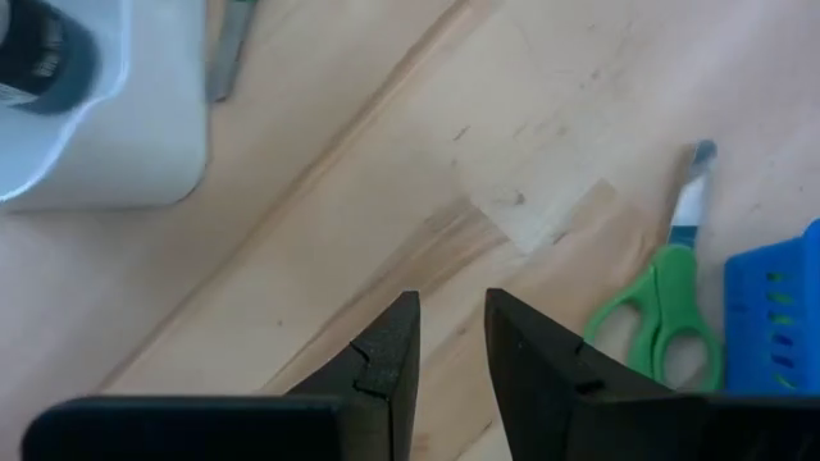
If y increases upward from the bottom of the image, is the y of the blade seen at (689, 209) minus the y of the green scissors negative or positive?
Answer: positive
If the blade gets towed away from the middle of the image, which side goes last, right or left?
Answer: left
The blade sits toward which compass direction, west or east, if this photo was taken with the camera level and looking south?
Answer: west
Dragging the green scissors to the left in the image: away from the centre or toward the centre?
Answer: toward the centre
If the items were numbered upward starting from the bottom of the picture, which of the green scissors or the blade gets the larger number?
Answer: the blade
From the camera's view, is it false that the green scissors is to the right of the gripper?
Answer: no
